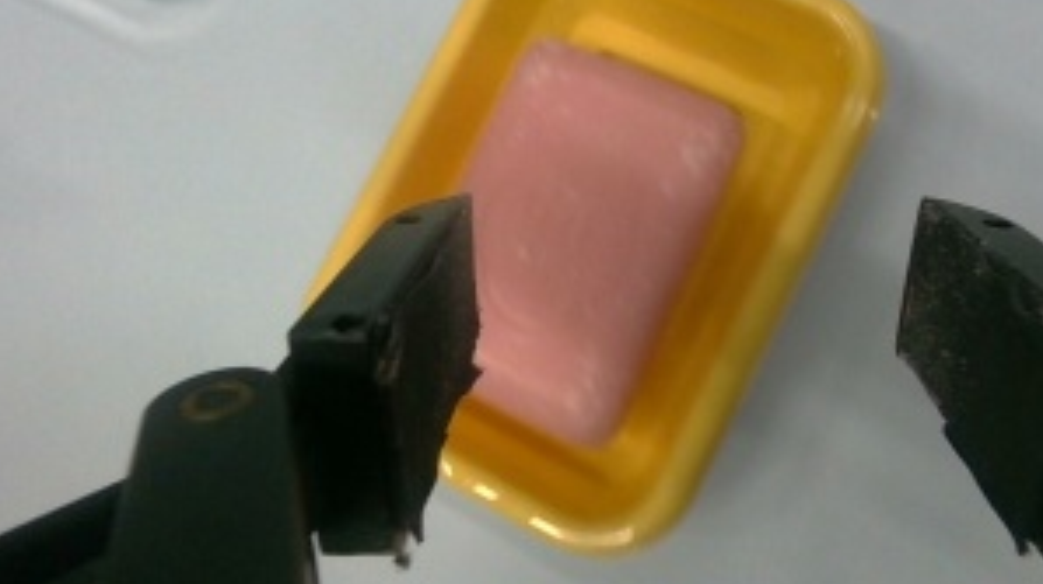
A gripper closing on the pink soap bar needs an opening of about 0.047 m.
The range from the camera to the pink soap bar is 0.157 m.
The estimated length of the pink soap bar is 0.076 m.
